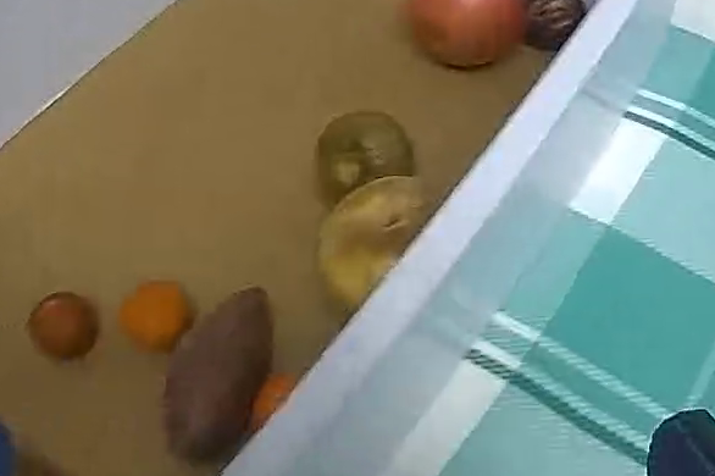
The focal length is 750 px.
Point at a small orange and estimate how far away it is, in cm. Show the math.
Position in the image: (154, 315)
Edge pixels: (130, 341), (182, 288)
Size in pixels = √((182 - 130)² + (341 - 288)²) = 74 px
Actual size ≈ 3.4 cm
Distance = focal length × actual size / size in pixels = 750 × 3.4 / 74 = 34.5 cm
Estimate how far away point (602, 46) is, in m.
0.294
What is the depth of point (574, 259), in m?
0.346
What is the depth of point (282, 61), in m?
0.452
